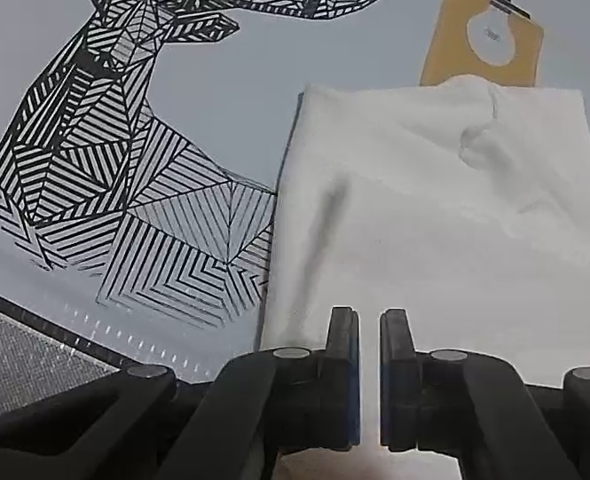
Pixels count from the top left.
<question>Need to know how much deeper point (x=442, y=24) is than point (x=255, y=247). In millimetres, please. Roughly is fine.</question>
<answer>67mm</answer>
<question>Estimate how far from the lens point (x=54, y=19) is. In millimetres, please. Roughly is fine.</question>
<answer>246mm</answer>
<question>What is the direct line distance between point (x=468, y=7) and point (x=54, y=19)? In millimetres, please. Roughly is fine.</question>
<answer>206mm</answer>
